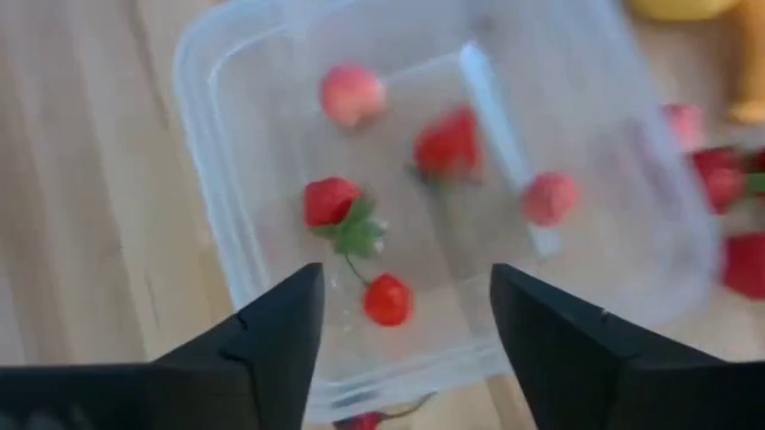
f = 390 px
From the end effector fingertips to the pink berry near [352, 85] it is 4.7 inches.
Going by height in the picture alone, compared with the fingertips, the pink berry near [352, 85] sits higher.
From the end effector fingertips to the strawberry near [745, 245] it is 6.6 inches.
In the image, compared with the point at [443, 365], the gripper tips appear higher.
